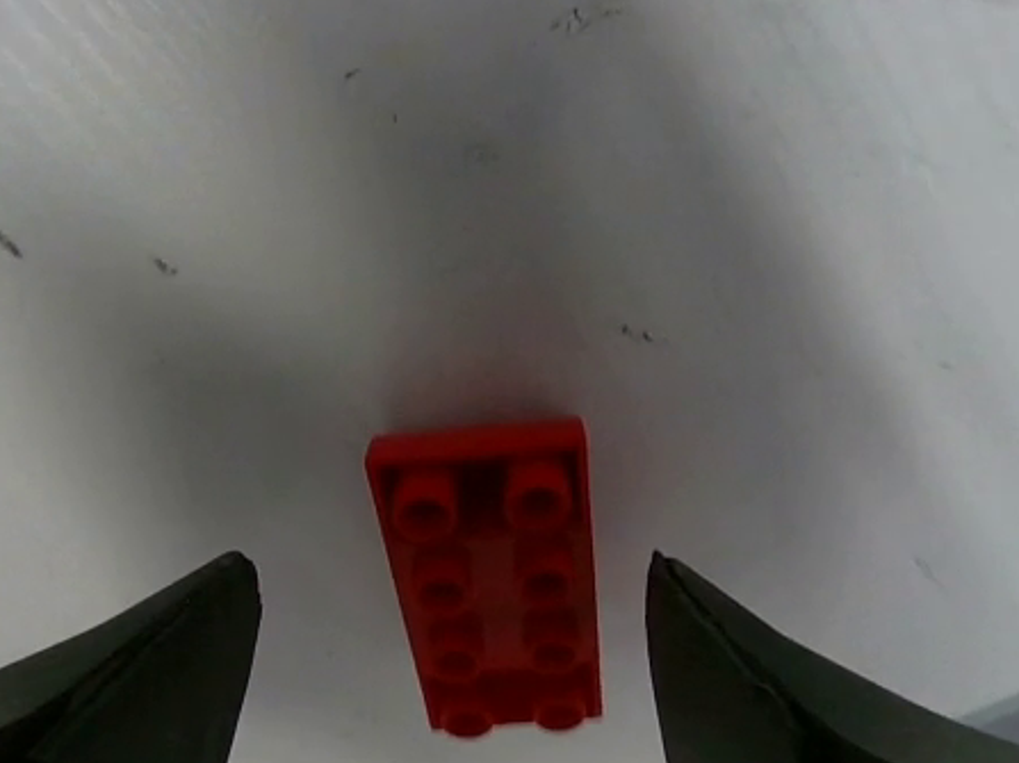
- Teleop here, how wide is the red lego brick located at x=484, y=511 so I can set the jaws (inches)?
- 1.2 in
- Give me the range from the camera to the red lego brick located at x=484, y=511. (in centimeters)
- 13.5 cm
